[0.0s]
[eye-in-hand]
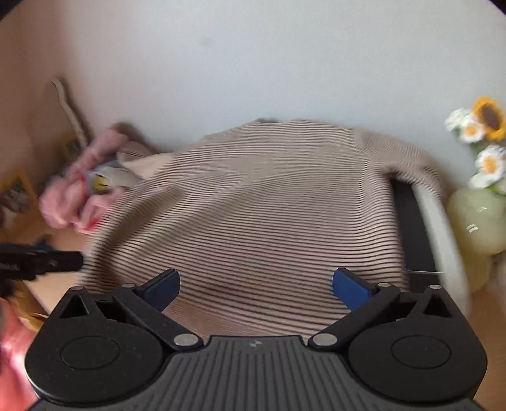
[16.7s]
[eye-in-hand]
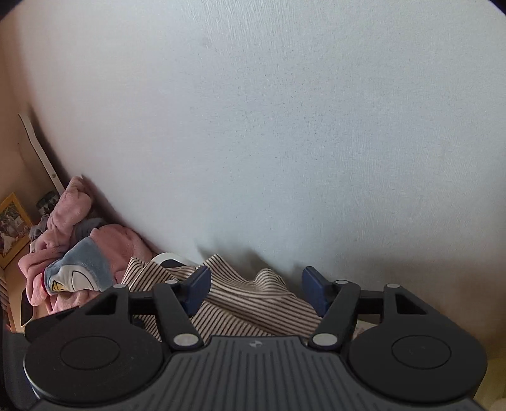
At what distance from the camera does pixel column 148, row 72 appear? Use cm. 16 cm
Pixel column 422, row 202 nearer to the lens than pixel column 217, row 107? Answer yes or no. Yes
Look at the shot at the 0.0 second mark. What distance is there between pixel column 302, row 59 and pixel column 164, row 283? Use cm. 39 cm
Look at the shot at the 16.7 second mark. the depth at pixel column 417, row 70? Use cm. 7 cm
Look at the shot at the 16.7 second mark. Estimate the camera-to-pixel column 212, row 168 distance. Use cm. 20 cm
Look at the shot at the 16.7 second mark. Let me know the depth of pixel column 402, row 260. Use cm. 16 cm
